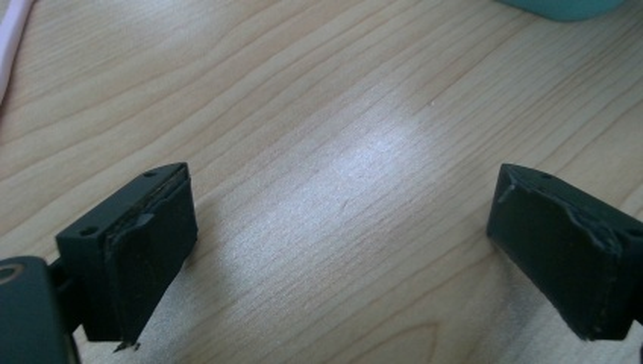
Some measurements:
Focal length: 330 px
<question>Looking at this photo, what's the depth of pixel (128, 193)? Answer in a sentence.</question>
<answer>It's 7.3 centimetres away.</answer>
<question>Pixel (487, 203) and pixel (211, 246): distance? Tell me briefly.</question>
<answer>Straight line: 8.7 centimetres.</answer>
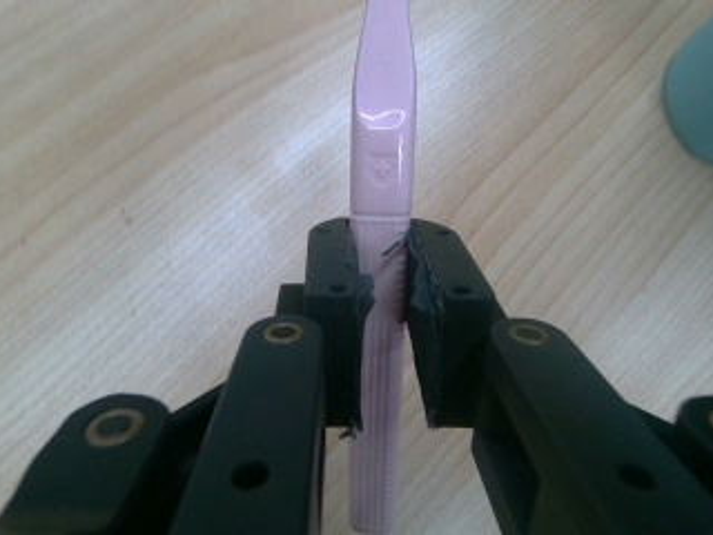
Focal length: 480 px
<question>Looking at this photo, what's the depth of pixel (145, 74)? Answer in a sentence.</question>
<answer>It's 17.9 centimetres away.</answer>
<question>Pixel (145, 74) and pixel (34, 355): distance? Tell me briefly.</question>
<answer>Straight line: 10.9 centimetres.</answer>
